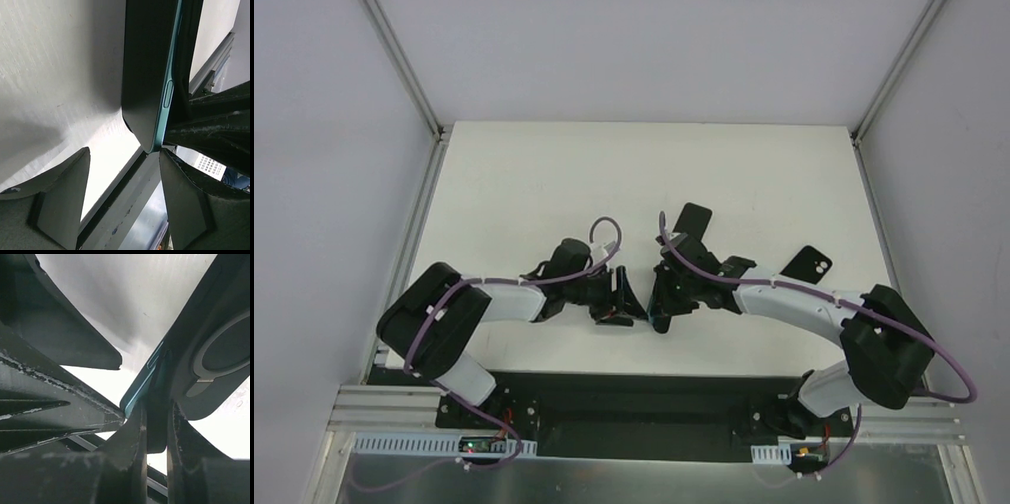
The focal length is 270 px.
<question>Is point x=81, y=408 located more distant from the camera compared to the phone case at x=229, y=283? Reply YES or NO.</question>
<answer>YES.</answer>
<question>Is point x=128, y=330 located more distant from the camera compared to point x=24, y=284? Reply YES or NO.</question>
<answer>YES.</answer>
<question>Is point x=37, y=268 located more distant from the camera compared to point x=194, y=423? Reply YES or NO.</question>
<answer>NO.</answer>
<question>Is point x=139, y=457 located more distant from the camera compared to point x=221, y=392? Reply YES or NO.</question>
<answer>NO.</answer>
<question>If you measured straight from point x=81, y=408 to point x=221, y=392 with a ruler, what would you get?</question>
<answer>My estimate is 87 mm.</answer>
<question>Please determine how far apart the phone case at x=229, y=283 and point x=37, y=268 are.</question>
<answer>Roughly 113 mm in a straight line.</answer>
